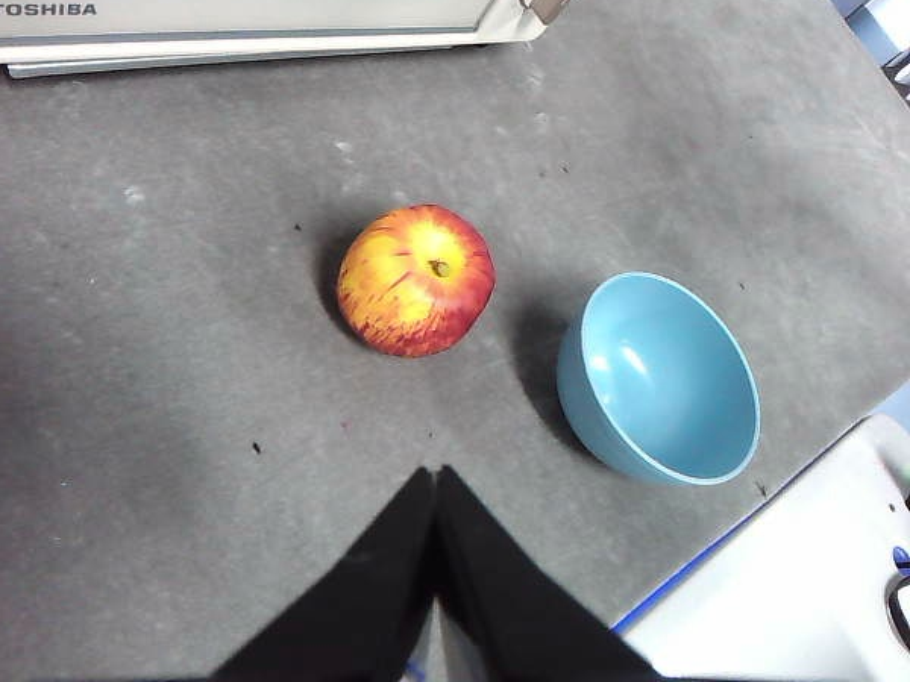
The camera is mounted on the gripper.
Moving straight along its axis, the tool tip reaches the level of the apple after 20 cm.
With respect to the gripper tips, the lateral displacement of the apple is 1 cm to the left.
